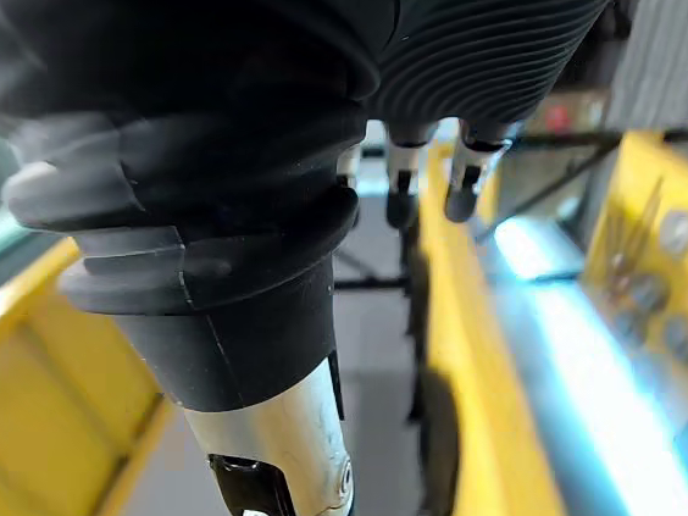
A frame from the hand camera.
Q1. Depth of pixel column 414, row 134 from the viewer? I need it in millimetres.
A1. 142 millimetres

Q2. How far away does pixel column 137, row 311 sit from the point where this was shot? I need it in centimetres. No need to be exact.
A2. 6 centimetres

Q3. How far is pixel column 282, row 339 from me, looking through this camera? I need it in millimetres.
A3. 78 millimetres

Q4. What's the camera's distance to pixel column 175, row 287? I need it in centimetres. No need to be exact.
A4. 6 centimetres

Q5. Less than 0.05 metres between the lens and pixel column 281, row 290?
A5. no

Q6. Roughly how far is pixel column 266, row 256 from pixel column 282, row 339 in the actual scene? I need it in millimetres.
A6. 24 millimetres

